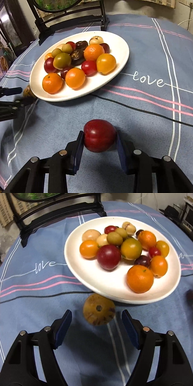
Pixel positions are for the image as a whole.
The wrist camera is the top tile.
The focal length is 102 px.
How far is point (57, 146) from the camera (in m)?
0.158
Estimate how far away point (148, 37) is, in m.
0.238
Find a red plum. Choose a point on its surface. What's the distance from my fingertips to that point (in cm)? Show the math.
Where the fingertips would meet: pixel (101, 135), depth ≈ 12.9 cm
Red plum: pixel (99, 135), depth ≈ 10.1 cm
Forward = object depth − fingertip depth = 10.1 − 12.9 = -2.8 cm
Right of the fingertips ≈ -0.2 cm
Down from the fingertips ≈ -0.8 cm
Straight-line distance = √(forward² + right² + down²) = √((-2.8)² + (-0.2)² + (-0.8)²) = 2.9 cm
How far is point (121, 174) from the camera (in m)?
0.122
